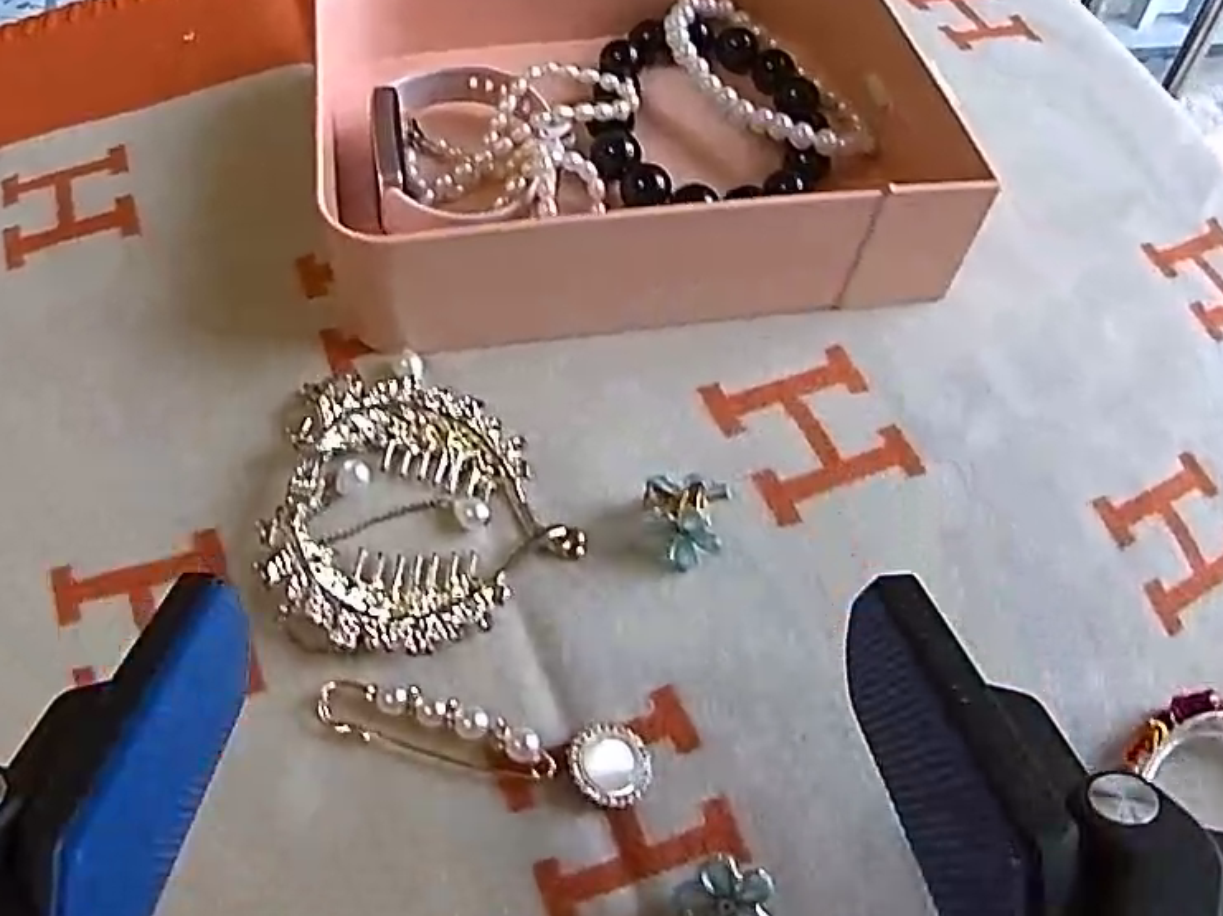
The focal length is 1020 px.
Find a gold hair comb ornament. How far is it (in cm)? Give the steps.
Pixel: (390, 423)
Opposite edges: (270, 591), (509, 432)
Size in pixels = √((509 − 270)² + (591 − 432)²) = 287 px
Actual size ≈ 7.1 cm
Distance from the camera = focal length × actual size ÷ size in pixels = 1020 × 7.1 ÷ 287 = 25.2 cm
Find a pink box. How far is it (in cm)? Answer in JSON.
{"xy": [426, 281], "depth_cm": 24.5}
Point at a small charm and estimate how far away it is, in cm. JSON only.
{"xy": [720, 900], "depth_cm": 18.4}
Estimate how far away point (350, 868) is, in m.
0.191
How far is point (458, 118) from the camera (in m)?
0.312
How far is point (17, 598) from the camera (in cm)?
22.2
